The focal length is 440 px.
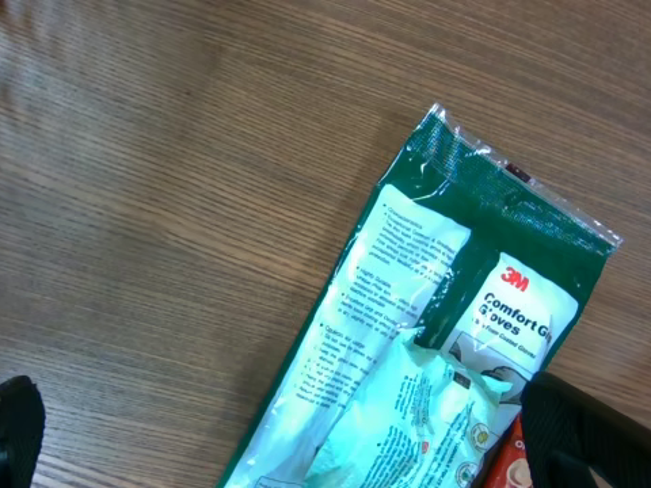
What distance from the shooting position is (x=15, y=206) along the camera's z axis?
7.96 inches

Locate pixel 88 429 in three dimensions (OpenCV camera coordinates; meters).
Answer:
(-0.120, 0.094, 0.213)

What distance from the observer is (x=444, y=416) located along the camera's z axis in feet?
0.689

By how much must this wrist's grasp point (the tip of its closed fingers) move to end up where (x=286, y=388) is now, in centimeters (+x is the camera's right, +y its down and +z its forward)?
(-1.1, 3.7, 12.0)

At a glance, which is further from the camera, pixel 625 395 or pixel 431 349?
pixel 625 395

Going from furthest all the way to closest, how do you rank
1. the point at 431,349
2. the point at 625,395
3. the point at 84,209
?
the point at 625,395 → the point at 431,349 → the point at 84,209

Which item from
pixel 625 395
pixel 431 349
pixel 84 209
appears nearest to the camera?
pixel 84 209

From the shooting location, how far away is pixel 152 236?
21.6cm

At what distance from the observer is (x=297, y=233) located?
0.231m

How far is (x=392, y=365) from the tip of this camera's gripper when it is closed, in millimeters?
124

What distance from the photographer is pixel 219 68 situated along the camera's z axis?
220 millimetres

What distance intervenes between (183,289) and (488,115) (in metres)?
0.190

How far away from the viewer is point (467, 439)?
0.213 metres

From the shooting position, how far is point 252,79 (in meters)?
0.223

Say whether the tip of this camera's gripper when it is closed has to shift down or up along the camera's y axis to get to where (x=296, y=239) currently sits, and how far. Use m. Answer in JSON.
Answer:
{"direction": "up", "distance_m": 0.036}

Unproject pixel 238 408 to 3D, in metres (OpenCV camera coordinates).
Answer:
(-0.046, 0.087, 0.228)

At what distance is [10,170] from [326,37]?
172mm

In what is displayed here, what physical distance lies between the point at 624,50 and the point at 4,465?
33.6 centimetres

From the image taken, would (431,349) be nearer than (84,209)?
No

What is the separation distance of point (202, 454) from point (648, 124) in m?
0.315

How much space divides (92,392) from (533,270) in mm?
238

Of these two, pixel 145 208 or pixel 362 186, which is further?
pixel 362 186

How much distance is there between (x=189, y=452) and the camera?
0.224m

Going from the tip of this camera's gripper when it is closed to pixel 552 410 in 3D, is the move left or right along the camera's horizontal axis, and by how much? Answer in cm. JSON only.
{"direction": "right", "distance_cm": 5.0}

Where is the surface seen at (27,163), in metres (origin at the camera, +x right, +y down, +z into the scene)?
(-0.145, -0.039, 0.203)

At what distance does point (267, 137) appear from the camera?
22.6 centimetres
